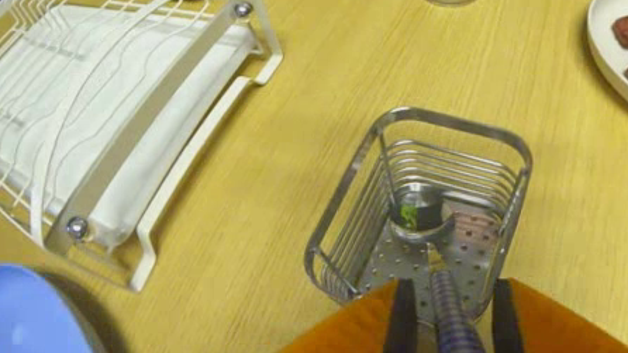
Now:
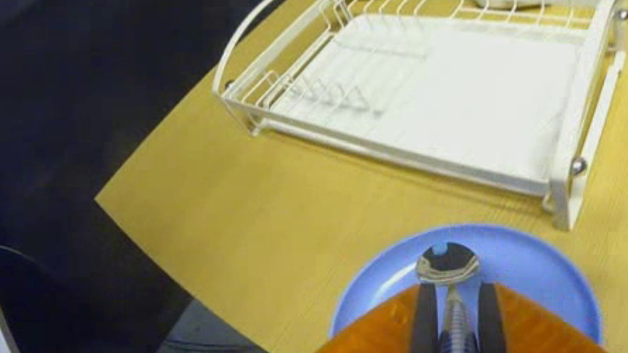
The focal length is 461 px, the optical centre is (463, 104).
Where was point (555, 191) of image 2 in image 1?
[65, 258]
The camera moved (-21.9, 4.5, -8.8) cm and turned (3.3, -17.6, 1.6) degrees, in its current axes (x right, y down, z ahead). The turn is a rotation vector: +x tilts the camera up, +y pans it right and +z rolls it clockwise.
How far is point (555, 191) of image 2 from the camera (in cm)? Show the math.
Same point in image 1: (65, 258)
Lens distortion: too large to triangulate
Depth by eye ≈ 30.6 cm
